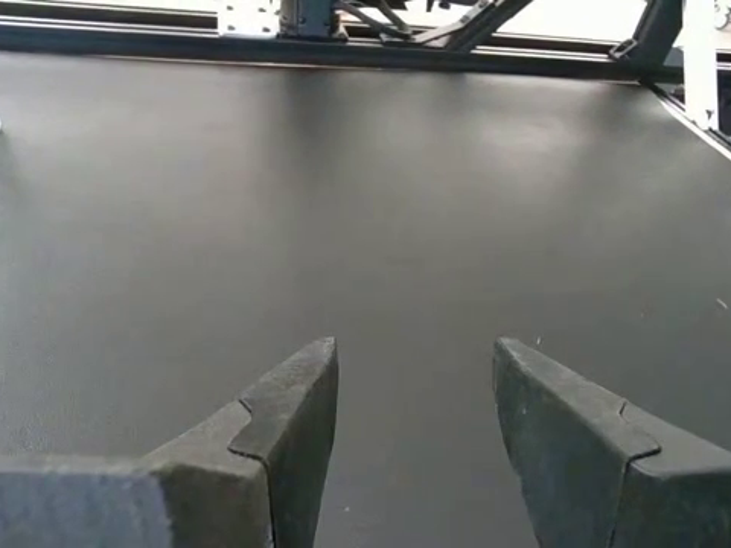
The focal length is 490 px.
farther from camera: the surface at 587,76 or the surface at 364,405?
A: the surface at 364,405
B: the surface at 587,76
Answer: B
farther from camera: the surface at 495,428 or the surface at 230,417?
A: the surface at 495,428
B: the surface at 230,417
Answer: A
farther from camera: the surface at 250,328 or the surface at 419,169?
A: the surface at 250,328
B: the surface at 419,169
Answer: B
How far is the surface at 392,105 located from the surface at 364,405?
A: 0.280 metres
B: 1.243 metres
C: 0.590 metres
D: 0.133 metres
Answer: A
